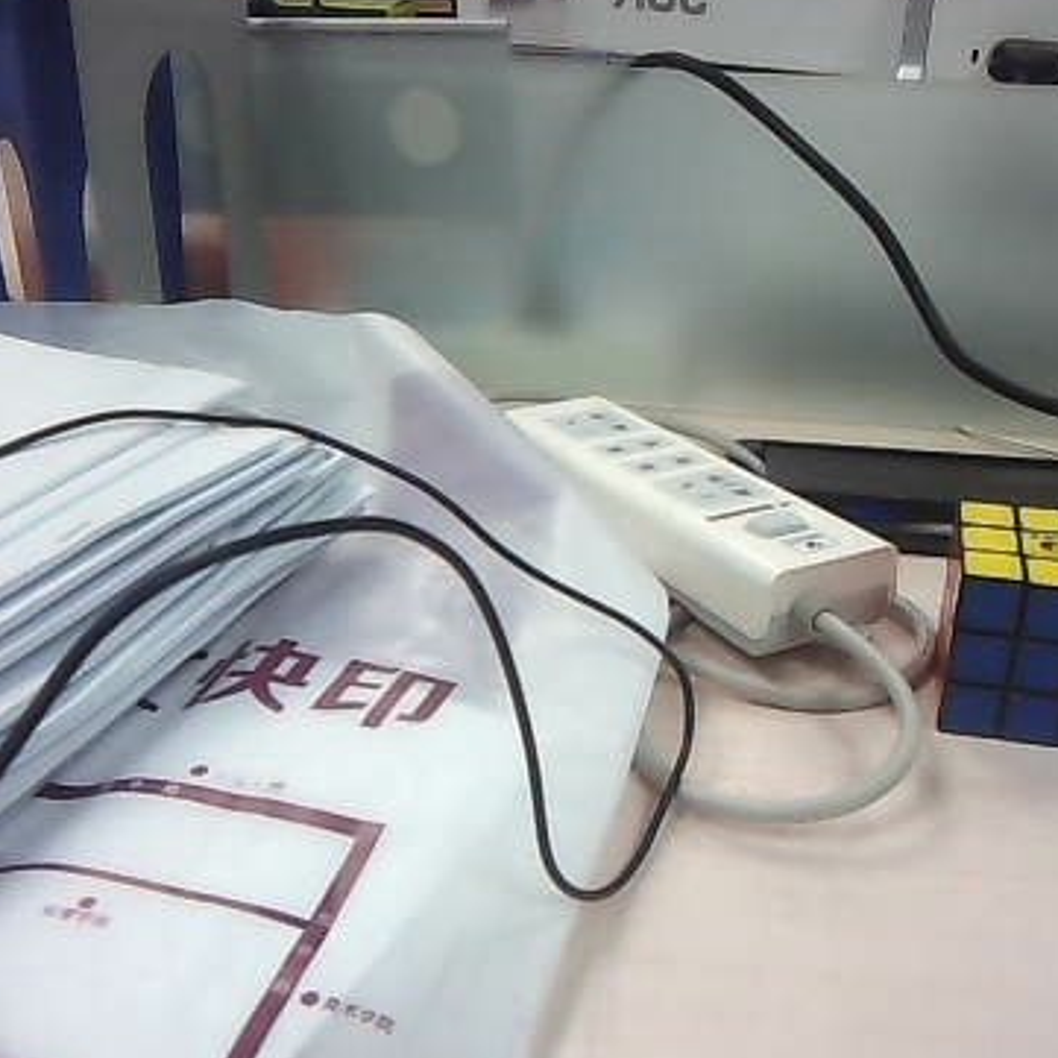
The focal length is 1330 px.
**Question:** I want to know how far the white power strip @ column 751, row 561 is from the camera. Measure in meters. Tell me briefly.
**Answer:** Roughly 0.443 metres.

